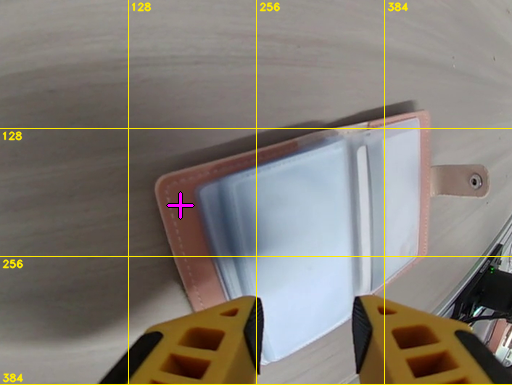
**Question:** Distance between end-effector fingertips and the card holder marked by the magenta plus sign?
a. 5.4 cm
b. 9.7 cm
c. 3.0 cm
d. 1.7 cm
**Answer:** a. 5.4 cm

